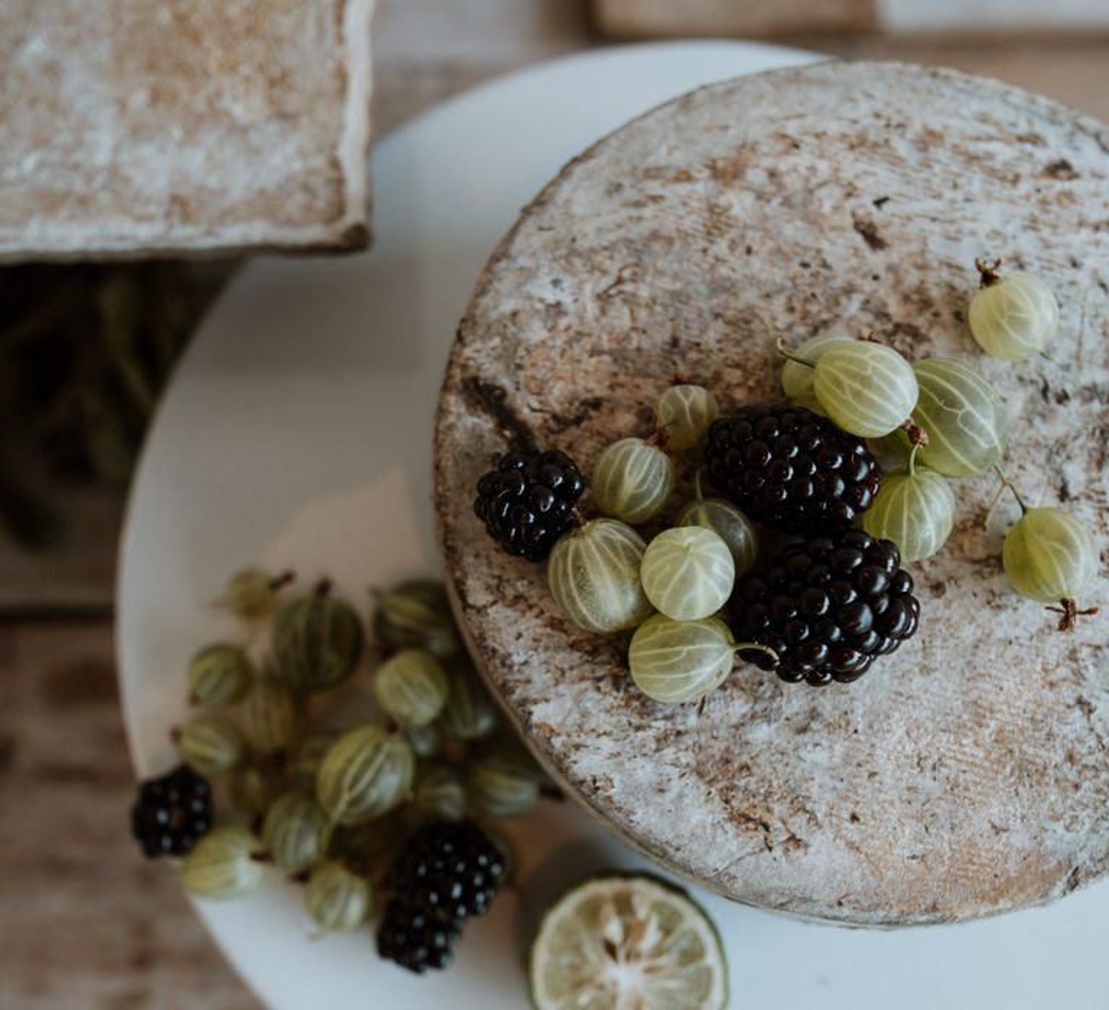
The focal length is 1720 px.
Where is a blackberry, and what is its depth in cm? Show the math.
Position in the image: (826, 608)
Edges: (735, 635), (911, 582)
Size in pixels = sqrt((911 - 735)**2 + (635 - 582)**2) = 184 px
True size ~ 3.4 cm
Distance = focal length * true size / size in pixels = 1720 * 3.4 / 184 = 31.8 cm
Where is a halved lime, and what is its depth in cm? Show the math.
Position in the image: (627, 950)
Edges: (532, 947), (722, 954)
Size in pixels = sqrt((722 - 532)**2 + (954 - 947)**2) = 190 px
True size ~ 4.2 cm
Distance = focal length * true size / size in pixels = 1720 * 4.2 / 190 = 38.0 cm
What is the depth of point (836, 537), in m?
0.326
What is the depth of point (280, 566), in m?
0.420
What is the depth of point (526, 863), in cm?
40.3
